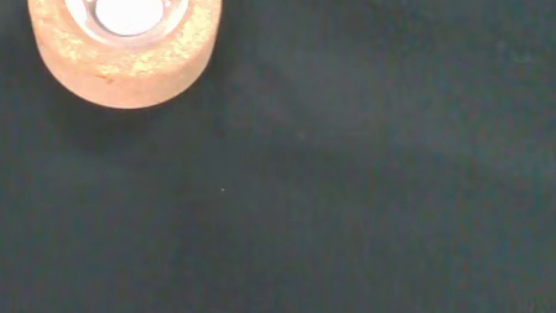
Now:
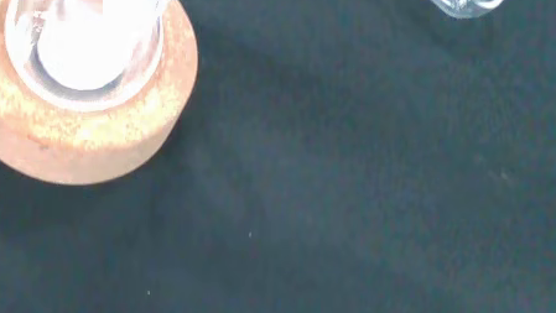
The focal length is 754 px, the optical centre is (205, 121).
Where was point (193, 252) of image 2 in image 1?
[248, 155]
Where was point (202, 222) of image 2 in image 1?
[253, 130]
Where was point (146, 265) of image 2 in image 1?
[210, 169]
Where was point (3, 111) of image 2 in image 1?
[74, 59]
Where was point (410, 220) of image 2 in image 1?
[440, 107]
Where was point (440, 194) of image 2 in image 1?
[467, 82]
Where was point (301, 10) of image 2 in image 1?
out of view
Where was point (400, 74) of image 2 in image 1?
out of view
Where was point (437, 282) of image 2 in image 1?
[469, 156]
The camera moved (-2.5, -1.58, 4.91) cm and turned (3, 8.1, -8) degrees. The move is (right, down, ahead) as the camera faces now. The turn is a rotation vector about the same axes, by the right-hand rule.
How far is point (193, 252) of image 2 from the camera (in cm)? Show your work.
Same point in image 1: (248, 155)
Lens distortion: small
Corrected for the turn = (248, 155) rotated by (-3, -8.1, 8) degrees = (134, 193)
Shift in x = 134 - 193 = -59 px
Pixels from centre = 134 - 205 = -71 px
Depth = (focal length · move right - pixels from centre · move ahead) / shift = (754 · (-2.5) - (-71) · 4.91) / (-59) = (-1885 - (-348.61)) / (-59) = -1536.39 / (-59) = 26.0 cm
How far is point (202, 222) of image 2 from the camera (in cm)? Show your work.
Same point in image 1: (253, 130)
Lens distortion: small
Corrected for the turn = (253, 130) rotated by (-3, -8.1, 8) degrees = (142, 169)
Shift in x = 142 - 202 = -60 px
Pixels from centre = 142 - 205 = -63 px
Depth = (focal length · move right - pixels from centre · move ahead) / shift = (754 · (-2.5) - (-63) · 4.91) / (-60) = (-1885 - (-309.33)) / (-60) = -1575.67 / (-60) = 26.3 cm
